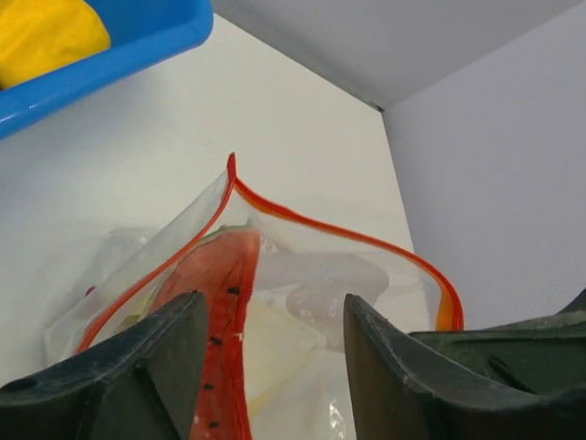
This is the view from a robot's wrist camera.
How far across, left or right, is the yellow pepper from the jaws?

6.5 inches to the left.

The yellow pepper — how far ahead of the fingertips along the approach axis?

Roughly 8.4 inches.

